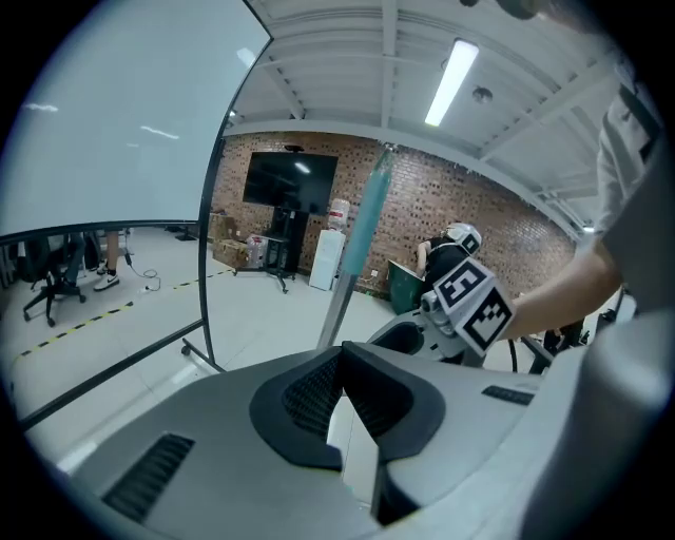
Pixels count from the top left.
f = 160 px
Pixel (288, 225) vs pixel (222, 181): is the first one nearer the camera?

yes

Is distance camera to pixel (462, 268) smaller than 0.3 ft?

no

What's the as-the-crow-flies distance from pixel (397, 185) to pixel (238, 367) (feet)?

around 9.1 ft

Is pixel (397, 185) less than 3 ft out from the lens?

no

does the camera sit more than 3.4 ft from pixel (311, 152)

yes

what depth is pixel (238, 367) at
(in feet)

around 2.6 ft

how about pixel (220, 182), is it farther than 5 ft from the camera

yes

